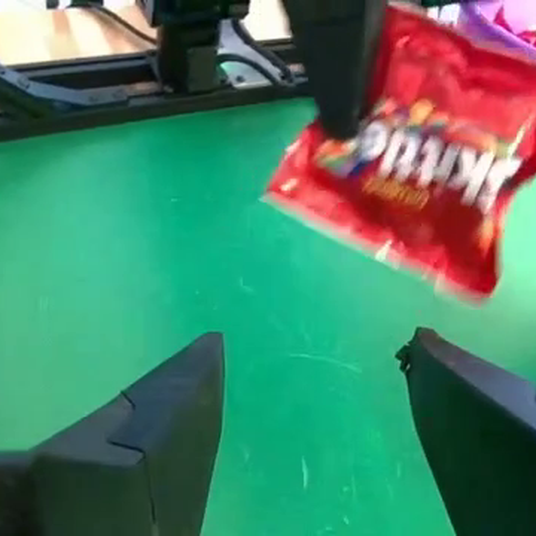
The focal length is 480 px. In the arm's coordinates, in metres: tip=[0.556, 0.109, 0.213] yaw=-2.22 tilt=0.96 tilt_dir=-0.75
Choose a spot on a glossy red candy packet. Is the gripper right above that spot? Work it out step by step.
Glossy red candy packet: pixel (483, 113)
Where the gripper would land: (242, 499)
Gap right in the picture ≈ 0.047 m
Gap up in the picture ≈ 0.068 m
Picture right, in the arm's axes = (cos(yaw), sin(yaw)) = (cos(-2.22), sin(-2.22)) = (-0.605, -0.797)
Picture up, in the arm's axes = (-sin(yaw), cos(yaw)) = (0.797, -0.605)
Move = gap right · picture right + gap up · picture up = 0.047 · (-0.605, -0.797) + 0.068 · (0.797, -0.605) = (0.026, -0.079) m
Target = tip + move = (0.556, 0.109) + (0.026, -0.079) = (0.582, 0.030) m
Distance to move = √(0.026² + (-0.079)²) = 0.083 m
Lined up (within 0.02 m)? 0.083 ≥ 0.02, so no
